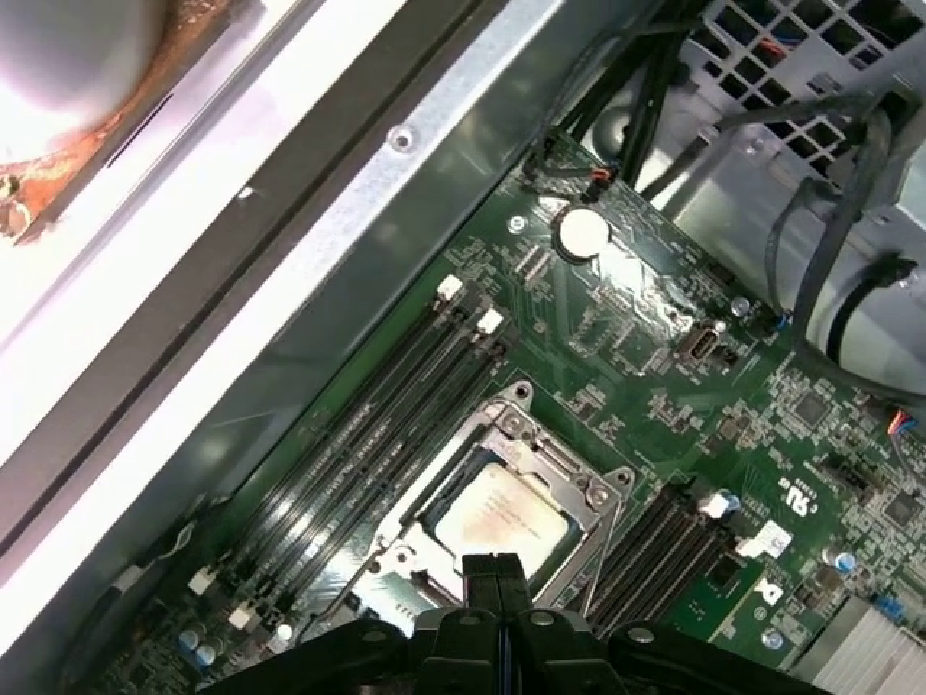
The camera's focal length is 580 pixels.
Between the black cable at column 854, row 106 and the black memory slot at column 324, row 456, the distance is 23.2 centimetres.
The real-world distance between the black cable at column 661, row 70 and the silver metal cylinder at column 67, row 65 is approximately 24.7 centimetres.
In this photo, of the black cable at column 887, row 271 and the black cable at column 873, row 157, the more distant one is the black cable at column 887, row 271.
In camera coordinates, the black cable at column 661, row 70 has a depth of 24.8 centimetres.
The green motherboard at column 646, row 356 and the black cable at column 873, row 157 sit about 10.3 centimetres from each other.
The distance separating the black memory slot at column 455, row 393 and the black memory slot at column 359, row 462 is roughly 4.8 centimetres.
